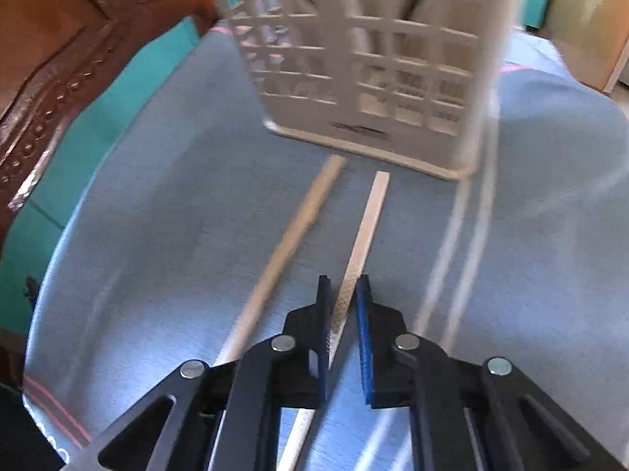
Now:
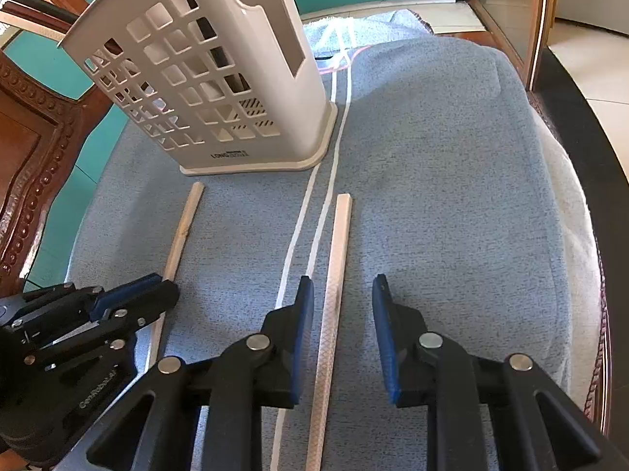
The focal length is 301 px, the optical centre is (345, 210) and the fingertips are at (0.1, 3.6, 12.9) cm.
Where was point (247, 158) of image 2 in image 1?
[384, 143]
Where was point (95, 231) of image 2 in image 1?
[124, 170]
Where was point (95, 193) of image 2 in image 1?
[137, 118]
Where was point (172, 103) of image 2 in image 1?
[326, 38]
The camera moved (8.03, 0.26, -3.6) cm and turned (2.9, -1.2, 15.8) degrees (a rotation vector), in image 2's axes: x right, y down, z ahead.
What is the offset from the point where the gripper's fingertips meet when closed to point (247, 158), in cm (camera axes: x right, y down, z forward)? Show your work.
Same point in image 1: (384, 143)
Lens distortion: small
With the camera's turn undone = (384, 143) rotated by (-2.9, 1.2, -15.8) degrees = (372, 150)
Shift in x = 372 - 247 = 125 px
Pixels from centre = 372 - 345 = 27 px
Depth = (focal length · move right - pixels from centre · move ahead) / shift = (301 · 8.03 - 27 · (-3.6)) / 125 = (2417.03 - (-97.2)) / 125 = 2514.23 / 125 = 20.1 cm
Right of the camera ≈ -6.9 cm
Down from the camera ≈ -3.7 cm
From the fingertips = (right, down, depth) - fingertips = (-6.9, -3.7, 20.1) - (0.1, 3.6, 12.9) = (-7.0, -7.3, 7.2) cm
Between the fingers? no
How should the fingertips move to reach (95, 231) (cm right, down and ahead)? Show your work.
Same point in image 1: (124, 170)
Lens distortion: too large to triangulate
Estimated depth ≈ 20.1 cm
Right of the camera ≈ -22.7 cm
Down from the camera ≈ 1.9 cm
From the fingertips = (right, down, depth) - fingertips = (-22.7, 1.9, 20.1) - (0.1, 3.6, 12.9) = (-22.8, -1.7, 7.2) cm
Between the fingers? no
